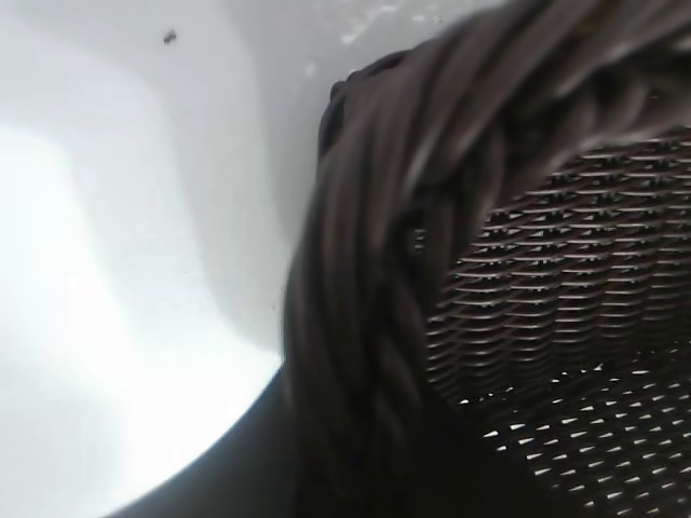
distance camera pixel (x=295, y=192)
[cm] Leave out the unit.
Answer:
16.7
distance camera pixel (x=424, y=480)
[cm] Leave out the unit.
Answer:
7.8
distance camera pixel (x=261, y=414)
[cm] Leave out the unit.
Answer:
8.4
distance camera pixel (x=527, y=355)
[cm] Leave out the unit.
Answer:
21.7
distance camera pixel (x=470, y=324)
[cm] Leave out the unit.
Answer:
20.4
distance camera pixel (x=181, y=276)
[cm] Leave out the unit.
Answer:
17.0
